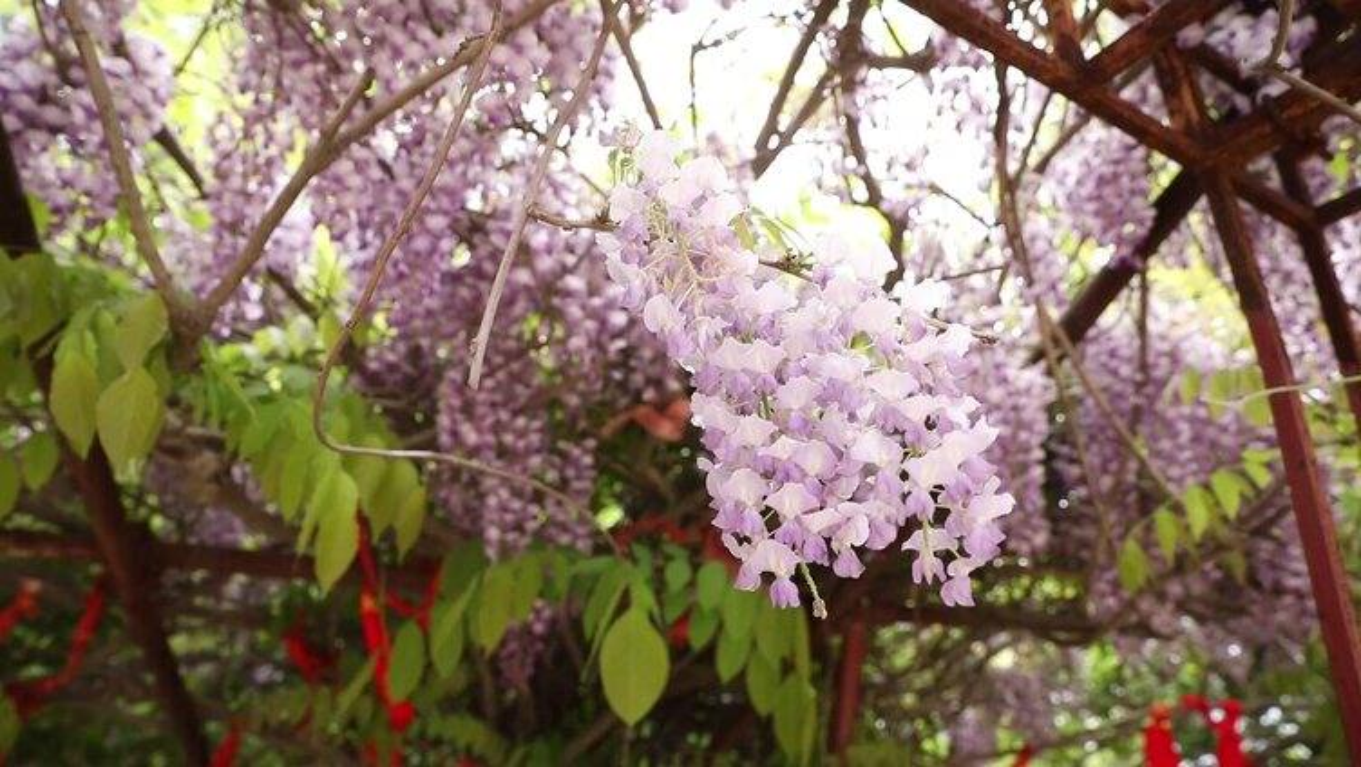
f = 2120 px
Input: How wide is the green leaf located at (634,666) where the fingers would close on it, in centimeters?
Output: Approximately 4.2 centimeters
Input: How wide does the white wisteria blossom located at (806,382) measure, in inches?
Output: Approximately 4.9 inches
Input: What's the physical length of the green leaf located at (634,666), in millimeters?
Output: Approximately 70 millimeters
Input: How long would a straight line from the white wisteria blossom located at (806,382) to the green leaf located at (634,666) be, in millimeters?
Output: Approximately 456 millimeters
